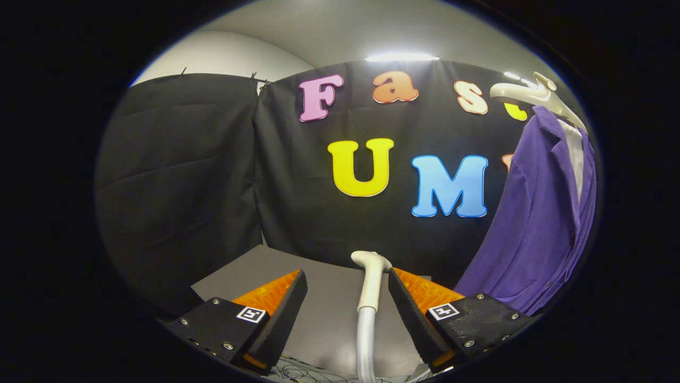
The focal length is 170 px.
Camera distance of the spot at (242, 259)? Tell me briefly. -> Somewhere near 423 mm.
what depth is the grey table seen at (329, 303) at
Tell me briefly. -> It's about 291 mm away.
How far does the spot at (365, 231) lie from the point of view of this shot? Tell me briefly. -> 851 mm.
